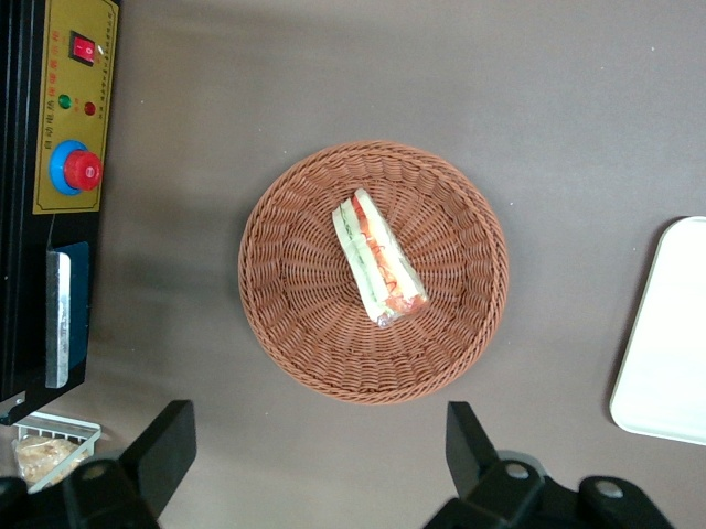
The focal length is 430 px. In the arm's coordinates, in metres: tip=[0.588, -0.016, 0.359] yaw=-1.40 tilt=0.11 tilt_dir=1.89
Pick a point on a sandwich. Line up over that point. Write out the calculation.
Sandwich: at (378, 263)
Where the gripper would land: (371, 276)
Offset right in the picture ~ 0.007 m
Offset up in the picture ~ 0.012 m
Picture right, in the arm's axes = (cos(yaw), sin(yaw)) = (cos(-1.40), sin(-1.40)) = (0.170, -0.985)
Picture up, in the arm's axes = (-sin(yaw), cos(yaw)) = (0.985, 0.170)
Move = offset right * picture right + offset up * picture up = 0.007 * (0.170, -0.985) + 0.012 * (0.985, 0.170) = (0.013, -0.005) m
New position = tip + move = (0.588, -0.016) + (0.013, -0.005) = (0.601, -0.021) m
Length of the move = sqrt(0.013**2 + (-0.005)**2) = 0.014 m
Already lined up (within 0.02 m)? 0.014 < 0.02, so yes
